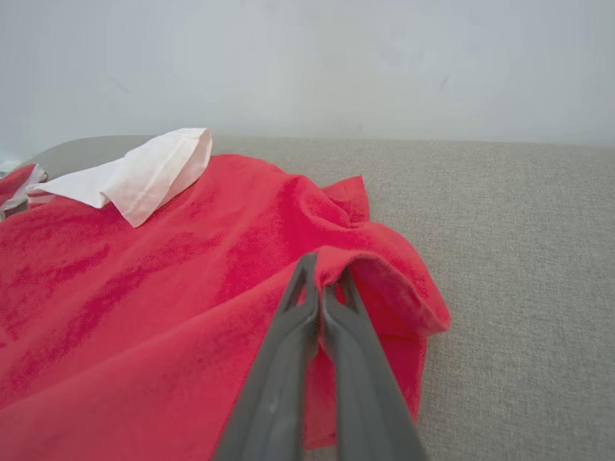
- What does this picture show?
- It shows a gripper reaching over a crumpled red cloth on a grey surface, with a white cloth lying near the upper left.
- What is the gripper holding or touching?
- A red cloth.
- Checking: how far is the point at [446, 252] from the point near [103, 289]? Use a full sentence.
- The distance separating the point at [446, 252] and the point near [103, 289] is roughly 222 millimeters.
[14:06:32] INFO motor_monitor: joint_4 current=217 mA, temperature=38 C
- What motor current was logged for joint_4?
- The logged current for joint_4 was 217 mA.
- Range to the point near [103, 289]? Use a full sentence.
- Relative to the camera, the point near [103, 289] sits at a depth of 221 millimeters.
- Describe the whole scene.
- A large piece of red fabric is spread across a grey surface, with a folded white piece on top of it toward the upper left. Grey gripper fingers come in from the bottom of the view and meet a raised fold of the red fabric. A plain pale wall runs along the back.
